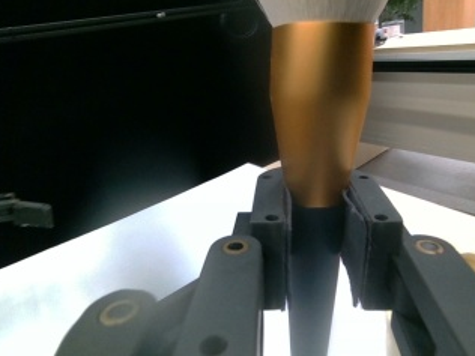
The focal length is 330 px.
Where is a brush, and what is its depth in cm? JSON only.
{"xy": [322, 24], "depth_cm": 7.0}
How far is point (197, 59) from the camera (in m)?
1.274
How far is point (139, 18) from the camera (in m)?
1.120
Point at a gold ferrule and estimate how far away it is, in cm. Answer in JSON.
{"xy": [322, 50], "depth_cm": 7.2}
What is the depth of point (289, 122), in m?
0.081
